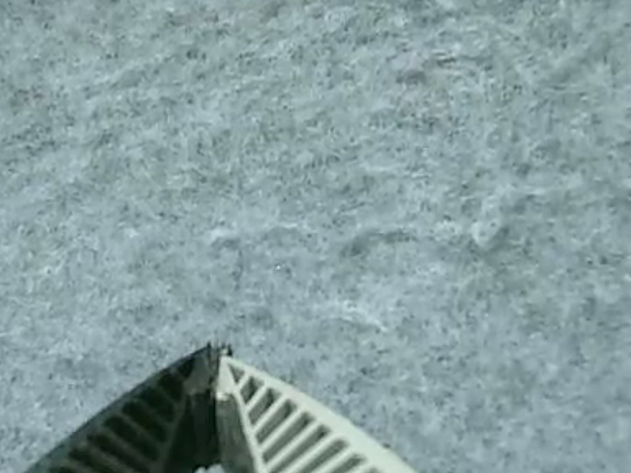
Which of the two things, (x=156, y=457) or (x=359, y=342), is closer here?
(x=156, y=457)

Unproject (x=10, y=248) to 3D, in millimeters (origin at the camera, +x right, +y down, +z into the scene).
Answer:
(-71, 3, 168)

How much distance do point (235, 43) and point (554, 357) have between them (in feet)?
0.32

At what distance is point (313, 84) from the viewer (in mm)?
167

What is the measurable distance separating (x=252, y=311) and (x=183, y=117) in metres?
0.05

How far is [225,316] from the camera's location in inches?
6.24

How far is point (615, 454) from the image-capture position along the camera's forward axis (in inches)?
5.70

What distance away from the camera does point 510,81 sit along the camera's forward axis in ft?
0.53

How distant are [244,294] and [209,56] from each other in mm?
56

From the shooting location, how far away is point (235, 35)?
171mm

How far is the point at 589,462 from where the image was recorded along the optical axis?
14.5 centimetres

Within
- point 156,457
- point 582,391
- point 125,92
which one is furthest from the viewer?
point 125,92

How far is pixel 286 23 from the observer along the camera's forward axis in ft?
0.56

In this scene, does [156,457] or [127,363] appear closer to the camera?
[156,457]

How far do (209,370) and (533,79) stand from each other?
0.301 feet

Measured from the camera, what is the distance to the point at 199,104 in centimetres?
16.9

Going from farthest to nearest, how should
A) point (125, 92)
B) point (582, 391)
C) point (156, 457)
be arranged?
1. point (125, 92)
2. point (582, 391)
3. point (156, 457)

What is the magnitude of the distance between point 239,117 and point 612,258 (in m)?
0.08

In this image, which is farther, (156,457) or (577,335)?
(577,335)

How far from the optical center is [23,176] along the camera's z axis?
0.560 feet

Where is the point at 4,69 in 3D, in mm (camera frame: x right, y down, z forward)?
(-75, -40, 177)

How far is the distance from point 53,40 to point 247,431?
117mm

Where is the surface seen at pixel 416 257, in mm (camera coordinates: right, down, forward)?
(21, 4, 156)
